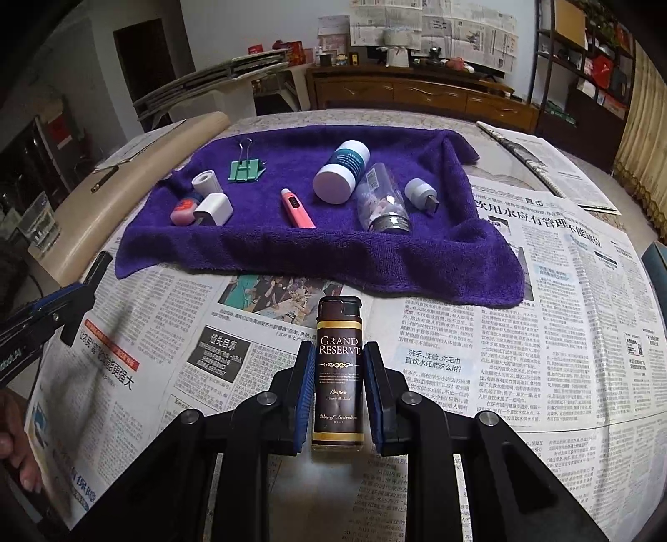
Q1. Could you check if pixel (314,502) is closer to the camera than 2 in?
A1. No.

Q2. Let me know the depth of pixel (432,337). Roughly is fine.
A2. The depth at pixel (432,337) is 6 in.

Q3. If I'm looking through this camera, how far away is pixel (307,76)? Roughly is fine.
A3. The picture puts pixel (307,76) at a depth of 60 in.

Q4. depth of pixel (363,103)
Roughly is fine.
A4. The depth at pixel (363,103) is 64 in.

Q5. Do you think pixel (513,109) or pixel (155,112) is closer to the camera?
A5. In the comparison between pixel (513,109) and pixel (155,112), the closer to the camera is pixel (155,112).

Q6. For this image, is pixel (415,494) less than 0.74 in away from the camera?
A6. No.

